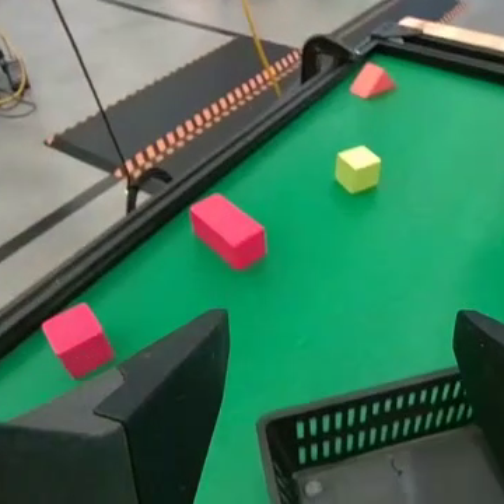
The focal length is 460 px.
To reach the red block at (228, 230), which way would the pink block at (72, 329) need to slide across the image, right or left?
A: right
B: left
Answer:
A
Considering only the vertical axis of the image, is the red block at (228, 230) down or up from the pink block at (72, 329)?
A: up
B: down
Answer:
A
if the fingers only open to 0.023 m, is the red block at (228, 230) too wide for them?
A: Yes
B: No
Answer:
A
